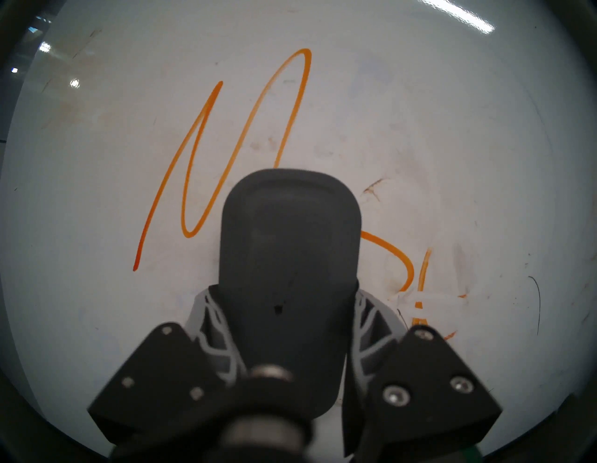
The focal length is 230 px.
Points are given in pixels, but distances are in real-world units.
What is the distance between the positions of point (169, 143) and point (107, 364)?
0.147 metres

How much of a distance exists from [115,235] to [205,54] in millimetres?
107

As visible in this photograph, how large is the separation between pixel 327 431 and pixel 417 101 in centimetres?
20.5

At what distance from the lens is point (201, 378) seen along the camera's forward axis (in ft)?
0.180

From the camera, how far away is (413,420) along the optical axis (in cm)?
4.2

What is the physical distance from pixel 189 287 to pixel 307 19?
15.3cm

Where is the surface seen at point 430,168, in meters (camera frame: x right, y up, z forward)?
(0.070, 0.030, 0.111)

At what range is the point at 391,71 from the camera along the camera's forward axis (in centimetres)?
10.5

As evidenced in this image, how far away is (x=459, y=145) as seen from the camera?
110mm

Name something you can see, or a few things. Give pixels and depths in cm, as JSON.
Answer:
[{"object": "dark grey eraser", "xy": [287, 243], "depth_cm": 9.5}]

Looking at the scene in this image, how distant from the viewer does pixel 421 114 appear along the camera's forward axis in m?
0.108

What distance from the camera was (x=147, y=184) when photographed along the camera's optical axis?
0.111 meters

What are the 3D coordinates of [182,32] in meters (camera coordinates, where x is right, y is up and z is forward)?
(-0.060, 0.103, 0.101)

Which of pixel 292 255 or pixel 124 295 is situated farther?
pixel 124 295

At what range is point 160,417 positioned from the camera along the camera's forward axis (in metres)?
0.042

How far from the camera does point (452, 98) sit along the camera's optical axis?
107mm
